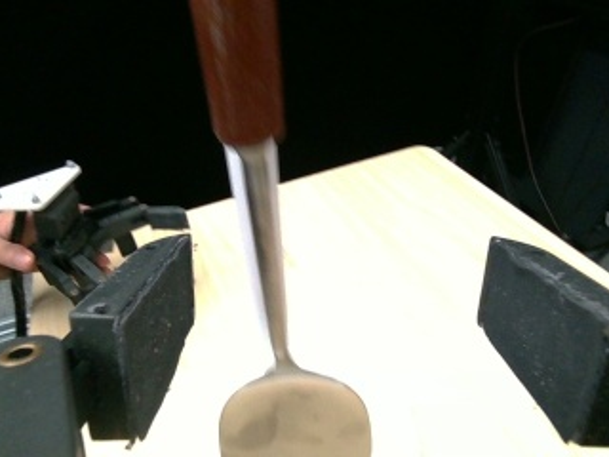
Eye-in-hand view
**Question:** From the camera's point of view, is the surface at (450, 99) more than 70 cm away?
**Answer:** yes

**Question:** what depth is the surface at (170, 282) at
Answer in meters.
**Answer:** roughly 0.082 m

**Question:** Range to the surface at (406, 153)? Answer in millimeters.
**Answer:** roughly 679 mm

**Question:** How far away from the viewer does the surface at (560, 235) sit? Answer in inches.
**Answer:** roughly 55.8 in

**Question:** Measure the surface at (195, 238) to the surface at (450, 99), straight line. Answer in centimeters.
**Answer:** roughly 111.1 cm

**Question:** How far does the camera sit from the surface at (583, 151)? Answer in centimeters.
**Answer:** roughly 127.7 cm

